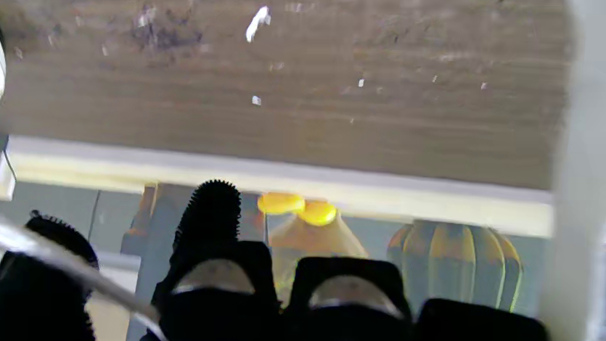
Range to the spot at 133,283 in mm?
Answer: 454 mm.
the spot at 247,273 further from lens than the spot at 301,226
Answer: No.
I'd like to know which is nearer the camera: the spot at 94,224 or the spot at 237,272.
Answer: The spot at 237,272.
